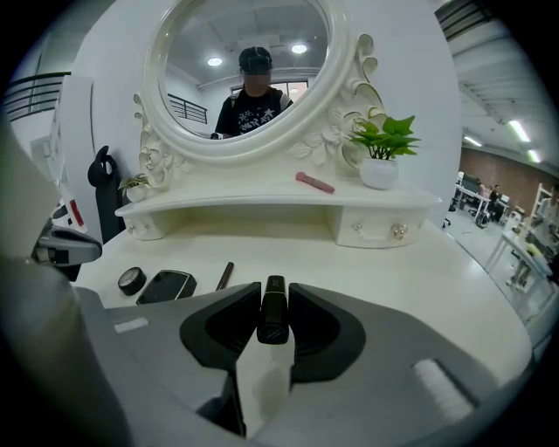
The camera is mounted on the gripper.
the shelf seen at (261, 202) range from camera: 176 millimeters.
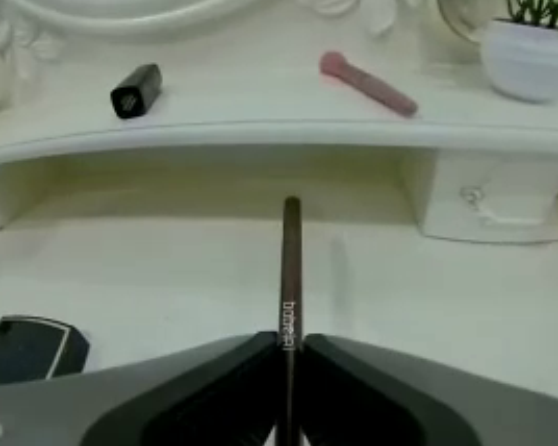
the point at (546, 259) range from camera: 169 millimeters.
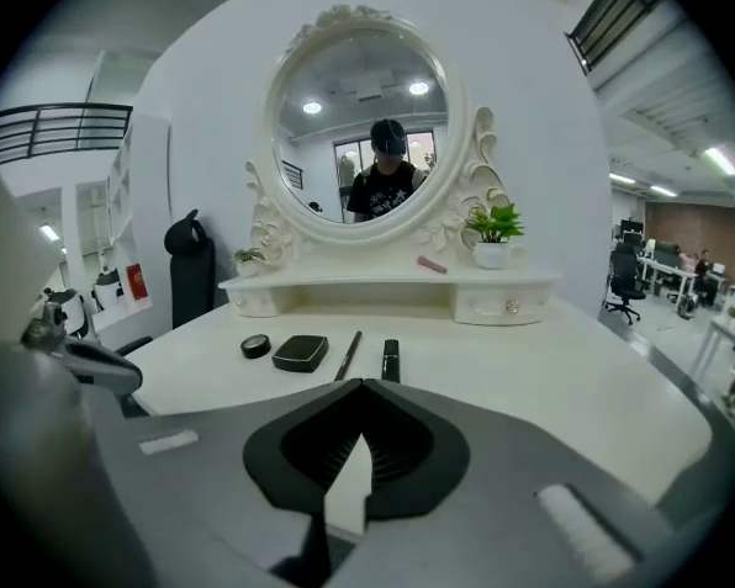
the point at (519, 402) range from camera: 143 millimeters.
